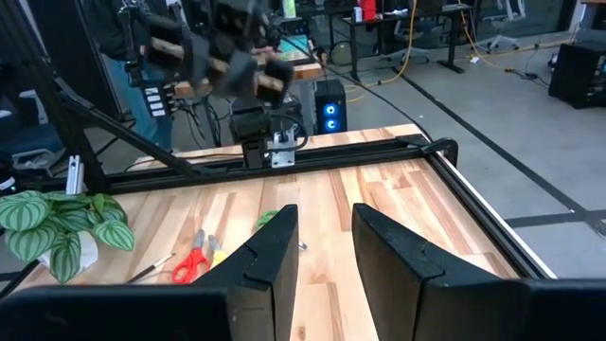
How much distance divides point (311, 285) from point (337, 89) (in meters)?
2.231

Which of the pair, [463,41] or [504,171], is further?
[463,41]

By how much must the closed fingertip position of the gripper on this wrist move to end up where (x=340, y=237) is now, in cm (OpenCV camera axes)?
(5.2, 9.0, 38.0)

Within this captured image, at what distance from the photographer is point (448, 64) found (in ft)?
14.807

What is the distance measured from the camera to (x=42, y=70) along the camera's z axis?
1.817 ft

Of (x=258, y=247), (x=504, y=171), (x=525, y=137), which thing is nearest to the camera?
(x=258, y=247)

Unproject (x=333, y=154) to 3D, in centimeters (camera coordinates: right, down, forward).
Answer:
(7.5, -3.1, 70.5)

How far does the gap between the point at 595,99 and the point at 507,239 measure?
3338 millimetres

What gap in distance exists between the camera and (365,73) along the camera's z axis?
4.721 metres

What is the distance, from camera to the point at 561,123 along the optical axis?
257.2cm

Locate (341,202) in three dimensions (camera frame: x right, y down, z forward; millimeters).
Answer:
(75, 62, 568)

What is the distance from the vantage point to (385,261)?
7.5cm

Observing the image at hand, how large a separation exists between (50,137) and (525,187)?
3.154m

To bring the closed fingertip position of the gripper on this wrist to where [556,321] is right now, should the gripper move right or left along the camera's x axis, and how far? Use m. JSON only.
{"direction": "right", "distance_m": 0.018}

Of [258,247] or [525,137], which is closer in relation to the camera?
[258,247]

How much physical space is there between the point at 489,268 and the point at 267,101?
1.218 ft

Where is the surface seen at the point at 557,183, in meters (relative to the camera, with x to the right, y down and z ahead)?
(1.604, 0.092, 1.904)

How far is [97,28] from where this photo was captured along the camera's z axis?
1550 mm

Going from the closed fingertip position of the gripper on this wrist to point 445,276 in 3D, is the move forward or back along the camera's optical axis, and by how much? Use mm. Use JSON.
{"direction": "back", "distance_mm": 50}

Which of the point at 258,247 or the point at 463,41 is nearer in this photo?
the point at 258,247

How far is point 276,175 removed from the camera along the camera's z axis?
0.678 metres

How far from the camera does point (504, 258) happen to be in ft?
1.351

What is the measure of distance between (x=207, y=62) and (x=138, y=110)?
166.2cm

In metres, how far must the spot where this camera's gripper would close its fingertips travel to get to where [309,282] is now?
0.339

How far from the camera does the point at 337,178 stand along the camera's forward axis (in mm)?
640

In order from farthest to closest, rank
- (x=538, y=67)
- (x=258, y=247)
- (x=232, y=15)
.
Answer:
(x=538, y=67) → (x=232, y=15) → (x=258, y=247)

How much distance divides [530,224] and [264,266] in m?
2.018
